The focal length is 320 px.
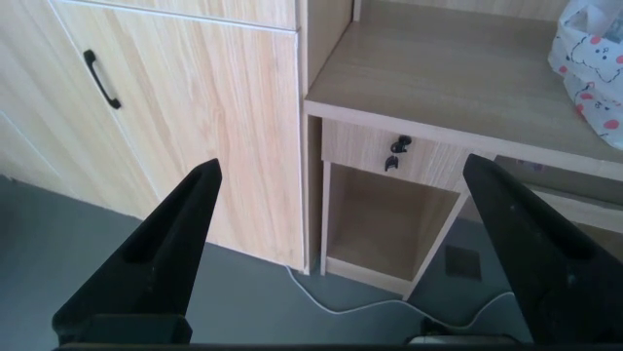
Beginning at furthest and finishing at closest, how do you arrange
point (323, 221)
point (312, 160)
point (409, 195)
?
point (409, 195) → point (323, 221) → point (312, 160)

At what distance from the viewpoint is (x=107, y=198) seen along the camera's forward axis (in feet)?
3.67

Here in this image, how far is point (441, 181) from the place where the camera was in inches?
23.04

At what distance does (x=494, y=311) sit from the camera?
101.5cm

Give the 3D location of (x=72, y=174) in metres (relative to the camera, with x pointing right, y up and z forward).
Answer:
(-0.795, 0.032, 1.064)

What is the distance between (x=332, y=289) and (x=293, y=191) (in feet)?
1.61

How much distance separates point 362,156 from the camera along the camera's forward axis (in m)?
0.60

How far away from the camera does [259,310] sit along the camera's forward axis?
1027 millimetres

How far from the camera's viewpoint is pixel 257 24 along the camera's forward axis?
1.511 ft

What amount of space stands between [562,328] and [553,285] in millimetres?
10

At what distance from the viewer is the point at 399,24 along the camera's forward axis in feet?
2.32

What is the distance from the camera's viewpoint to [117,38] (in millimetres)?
559

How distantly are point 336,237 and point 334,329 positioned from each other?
0.28 metres

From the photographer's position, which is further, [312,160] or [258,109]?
[312,160]

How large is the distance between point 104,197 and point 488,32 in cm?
125.4

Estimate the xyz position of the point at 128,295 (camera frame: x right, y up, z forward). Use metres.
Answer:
(-0.042, -0.026, 0.074)

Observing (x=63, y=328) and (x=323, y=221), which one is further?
(x=323, y=221)
